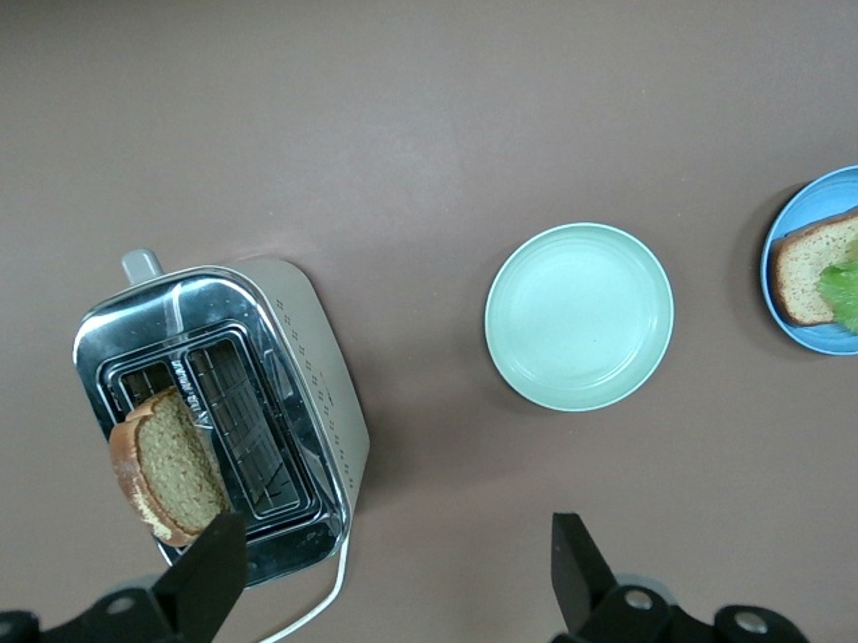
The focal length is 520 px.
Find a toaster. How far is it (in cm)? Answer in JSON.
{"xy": [236, 334], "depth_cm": 36.9}
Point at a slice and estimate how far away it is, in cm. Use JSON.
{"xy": [821, 244], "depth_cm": 53.7}
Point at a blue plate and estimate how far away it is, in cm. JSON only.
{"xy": [833, 194], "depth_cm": 54.4}
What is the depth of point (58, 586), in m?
0.60
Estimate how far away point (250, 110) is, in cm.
51.5
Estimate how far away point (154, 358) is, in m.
0.37
